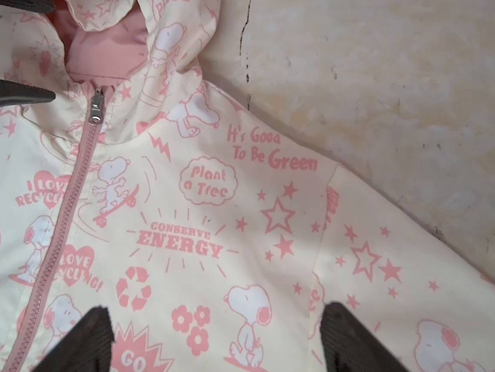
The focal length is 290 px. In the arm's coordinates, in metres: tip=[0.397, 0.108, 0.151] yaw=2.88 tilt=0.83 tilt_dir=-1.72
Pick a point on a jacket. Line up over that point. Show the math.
Jacket: at (127, 196)
Where the gripper would land: (233, 306)
Offset right in the picture ≈ -0.090 m
Offset up in the picture ≈ 0.080 m
Picture right, in the arm's axes = (cos(yaw), sin(yaw)) = (cos(2.88), sin(2.88)) = (-0.966, 0.259)
Picture up, in the arm's axes = (-sin(yaw), cos(yaw)) = (-0.259, -0.966)
Move = offset right × picture right + offset up × picture up = -0.090 × (-0.966, 0.259) + 0.080 × (-0.259, -0.966) = (0.066, -0.101) m
New position = tip + move = (0.397, 0.108) + (0.066, -0.101) = (0.463, 0.007) m
Length of the move = √(0.066² + (-0.101)²) = 0.121 m
Lined up before the move (within 0.02 m)? 0.121 ≥ 0.02, so no
